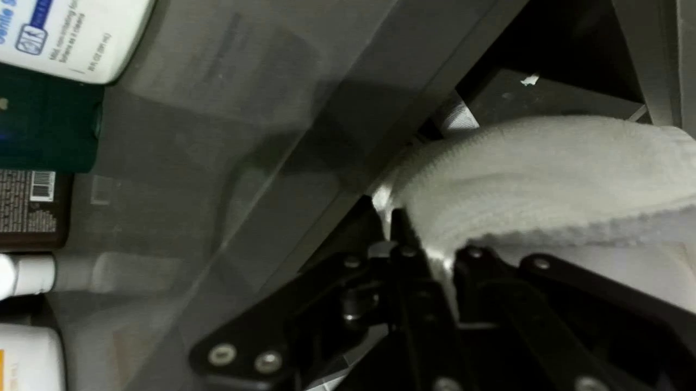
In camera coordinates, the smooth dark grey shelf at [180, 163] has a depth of 7.5 inches.
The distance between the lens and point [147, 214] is 8.3 inches.
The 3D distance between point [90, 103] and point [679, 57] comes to 15.0 inches.
